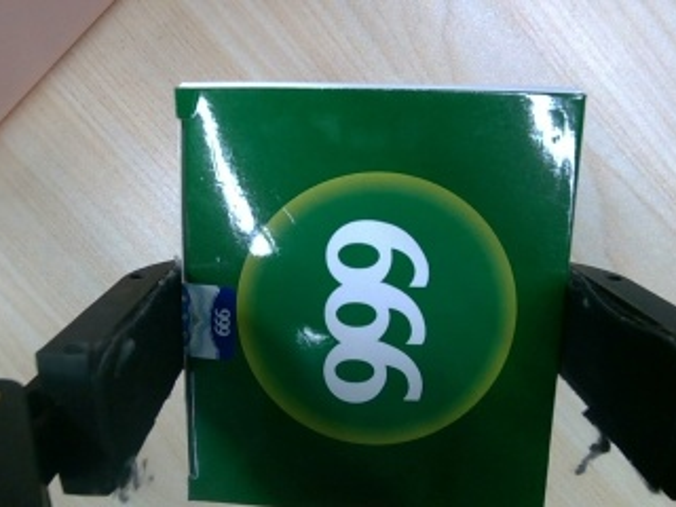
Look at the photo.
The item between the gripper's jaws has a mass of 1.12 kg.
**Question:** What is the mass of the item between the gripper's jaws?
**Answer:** 1.12 kg

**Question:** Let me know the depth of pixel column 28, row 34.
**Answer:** 134 mm

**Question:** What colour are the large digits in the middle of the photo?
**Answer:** White

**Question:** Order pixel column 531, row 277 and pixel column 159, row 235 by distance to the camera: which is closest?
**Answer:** pixel column 531, row 277

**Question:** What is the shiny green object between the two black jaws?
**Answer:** A green cardboard box

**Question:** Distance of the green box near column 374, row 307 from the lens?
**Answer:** 81 mm

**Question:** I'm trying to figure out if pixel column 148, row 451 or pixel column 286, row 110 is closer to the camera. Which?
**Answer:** pixel column 286, row 110

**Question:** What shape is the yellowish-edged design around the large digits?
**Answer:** It is a circle.

